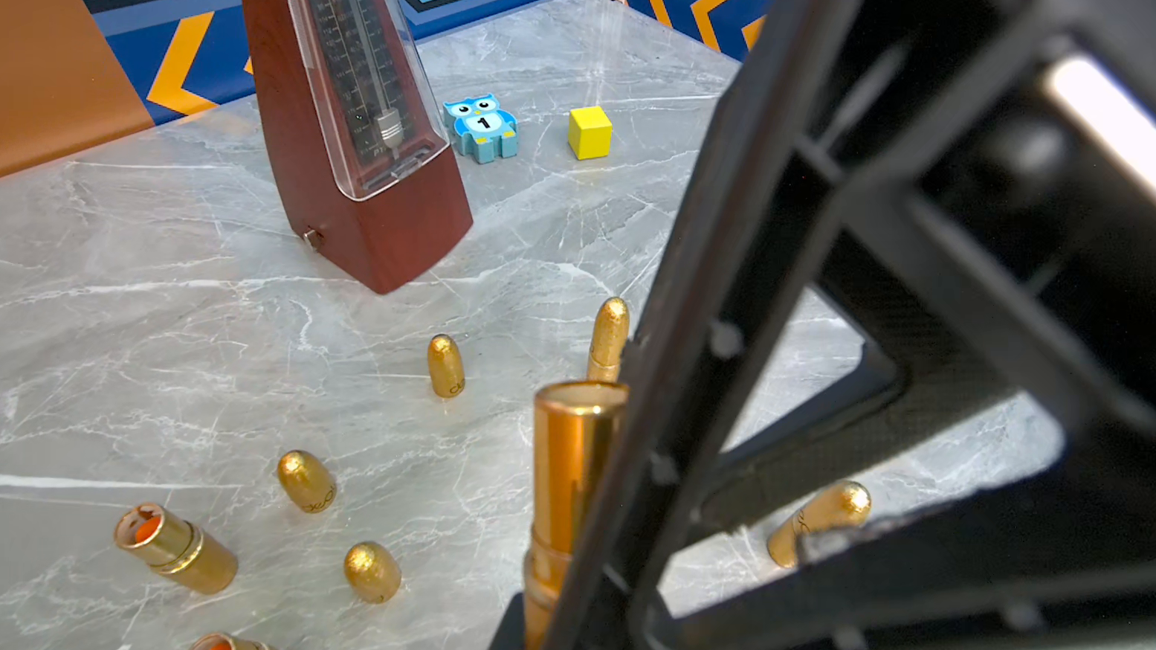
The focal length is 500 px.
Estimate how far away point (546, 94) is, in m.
0.506
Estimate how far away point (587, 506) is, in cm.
6.8
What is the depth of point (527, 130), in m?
0.467
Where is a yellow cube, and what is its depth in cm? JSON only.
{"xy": [591, 129], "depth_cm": 42.8}
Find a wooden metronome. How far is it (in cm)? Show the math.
Pixel: (358, 150)
Opposite edges: (259, 109), (418, 57)
Apparent size = sqrt((418 - 259)^2 + (109 - 57)^2) = 167 px
Physical size ≈ 9.6 cm
Distance = focal length * physical size / apparent size = 500 * 9.6 / 167 = 28.7 cm
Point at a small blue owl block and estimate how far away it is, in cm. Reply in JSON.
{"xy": [482, 126], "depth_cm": 43.0}
